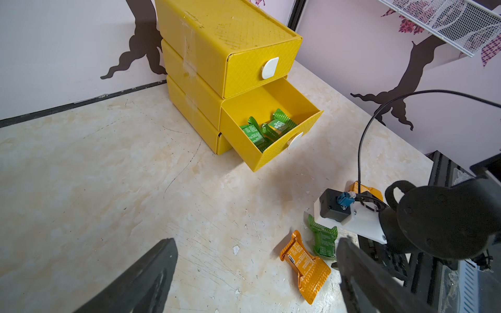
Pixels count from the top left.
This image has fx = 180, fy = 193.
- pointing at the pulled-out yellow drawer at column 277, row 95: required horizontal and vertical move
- right by 2.4 inches, up by 0.3 inches
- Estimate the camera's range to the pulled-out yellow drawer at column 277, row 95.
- 16.8 inches
